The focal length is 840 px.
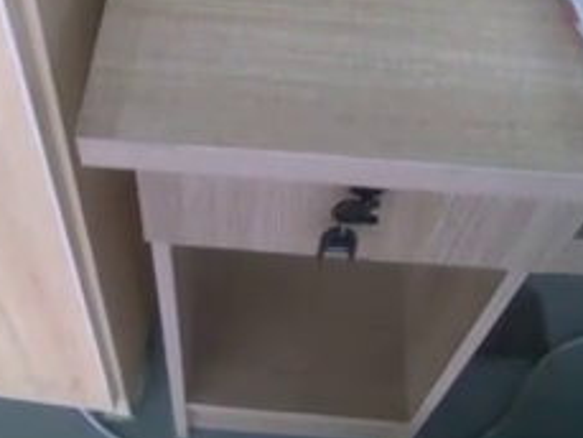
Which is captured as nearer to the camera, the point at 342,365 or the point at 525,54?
the point at 525,54

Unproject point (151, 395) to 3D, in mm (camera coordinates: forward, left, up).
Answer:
(1129, 189, -237)

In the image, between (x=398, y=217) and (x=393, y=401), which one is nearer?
(x=398, y=217)

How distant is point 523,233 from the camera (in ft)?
1.891

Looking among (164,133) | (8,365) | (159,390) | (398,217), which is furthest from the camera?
(159,390)

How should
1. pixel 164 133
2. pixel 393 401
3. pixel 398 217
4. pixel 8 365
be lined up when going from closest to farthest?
pixel 164 133, pixel 398 217, pixel 8 365, pixel 393 401

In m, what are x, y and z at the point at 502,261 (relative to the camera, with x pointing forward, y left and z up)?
(0.614, -0.147, -0.029)

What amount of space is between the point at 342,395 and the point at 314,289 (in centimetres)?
14.1

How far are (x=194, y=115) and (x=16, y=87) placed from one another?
114 mm

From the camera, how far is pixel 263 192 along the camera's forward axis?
20.88 inches

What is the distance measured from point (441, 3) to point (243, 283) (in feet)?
1.969

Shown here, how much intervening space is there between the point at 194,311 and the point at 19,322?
285 millimetres

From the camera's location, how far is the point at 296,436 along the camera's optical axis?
1.120 meters

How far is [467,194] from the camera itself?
0.535 metres

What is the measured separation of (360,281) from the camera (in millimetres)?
1111

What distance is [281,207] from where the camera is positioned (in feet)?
1.785

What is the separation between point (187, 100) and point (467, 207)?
191mm

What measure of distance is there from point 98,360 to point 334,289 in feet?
1.128

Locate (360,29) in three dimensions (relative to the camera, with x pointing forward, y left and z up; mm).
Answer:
(535, -43, 120)

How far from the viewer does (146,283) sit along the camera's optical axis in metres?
0.998

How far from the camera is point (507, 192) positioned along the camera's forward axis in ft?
1.652

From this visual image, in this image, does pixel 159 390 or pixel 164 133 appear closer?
pixel 164 133

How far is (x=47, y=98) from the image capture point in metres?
0.523
